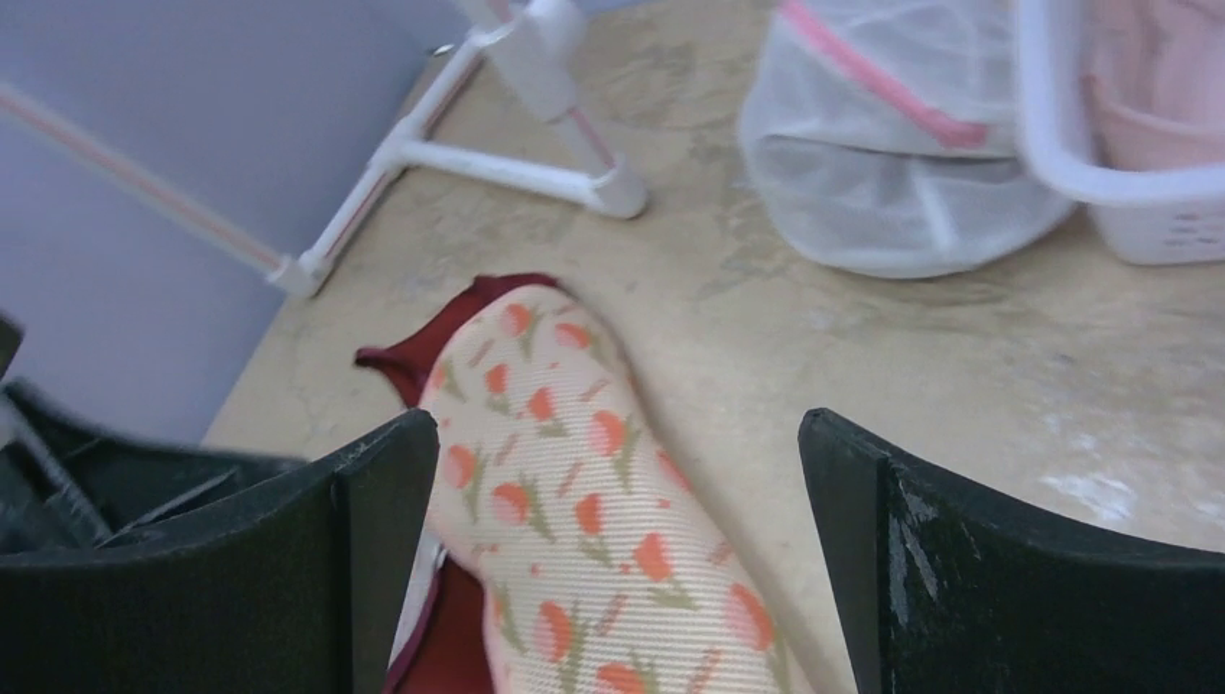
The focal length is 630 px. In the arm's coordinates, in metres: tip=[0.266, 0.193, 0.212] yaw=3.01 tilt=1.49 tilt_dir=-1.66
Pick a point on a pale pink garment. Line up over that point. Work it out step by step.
Pale pink garment: at (1154, 80)
Going straight down, the gripper lands at: (834, 590)
Gap right in the image ≈ 0.209 m
Gap up in the image ≈ 0.219 m
Image right, in the arm's axes = (cos(yaw), sin(yaw)) = (cos(3.01), sin(3.01)) = (-0.991, 0.131)
Image up, in the arm's axes = (-sin(yaw), cos(yaw)) = (-0.131, -0.991)
Move = gap right * image right + gap up * image up = 0.209 * (-0.991, 0.131) + 0.219 * (-0.131, -0.991) = (-0.236, -0.190) m
New position = tip + move = (0.266, 0.193) + (-0.236, -0.190) = (0.030, 0.003) m
Length of the move = sqrt((-0.236)^2 + (-0.190)^2) = 0.303 m
Lined up before the move (within 0.02 m)? 0.303 >= 0.02, so no
